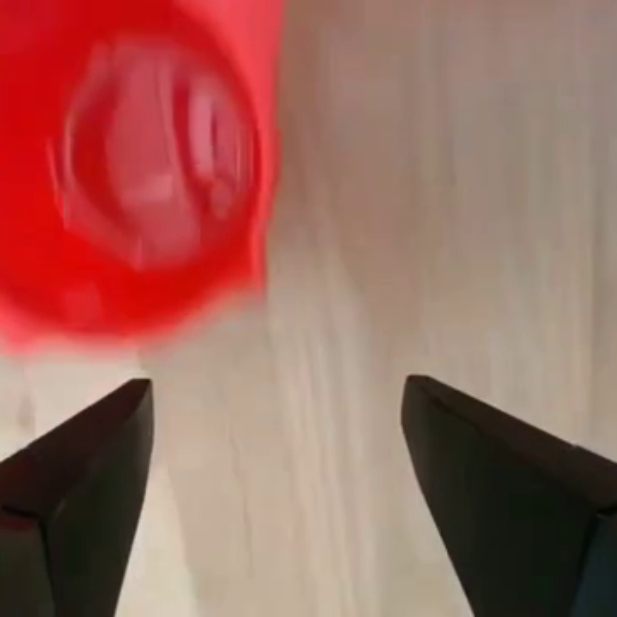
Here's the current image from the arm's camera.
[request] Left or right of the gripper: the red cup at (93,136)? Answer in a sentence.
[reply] Relative to the gripper, the red cup at (93,136) is on the left.
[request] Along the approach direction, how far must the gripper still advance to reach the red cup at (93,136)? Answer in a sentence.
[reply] Along where the gripper points, the separation between its tips and the red cup at (93,136) is 7 cm.
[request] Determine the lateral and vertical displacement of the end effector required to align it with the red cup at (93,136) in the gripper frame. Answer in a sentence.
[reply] The sideways and vertical offset from the gripper's axis to the red cup at (93,136) is 5 cm left and 5 cm up.
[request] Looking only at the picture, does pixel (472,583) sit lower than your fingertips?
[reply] Yes.
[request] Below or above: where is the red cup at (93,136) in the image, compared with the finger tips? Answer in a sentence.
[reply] In the image, the red cup at (93,136) is above the finger tips.
